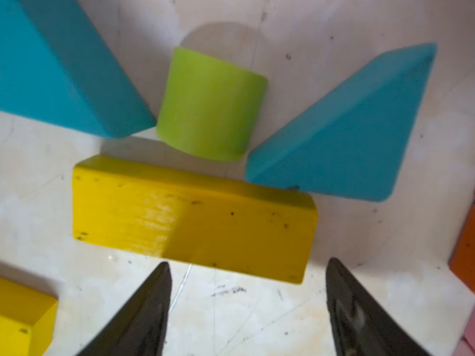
In terms of the image's left and right, which way does the teal triangle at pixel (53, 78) go to reach the yellow block at pixel (223, 224)?
Right
left or right: which way does the lime-green cylinder go to reach the teal triangle?
Left
Against the yellow block at pixel (223, 224), is the lime-green cylinder down or up in the picture?
Up
To get the teal triangle to the yellow block at pixel (223, 224), which way does it have to go in the frame: down or up?
Down
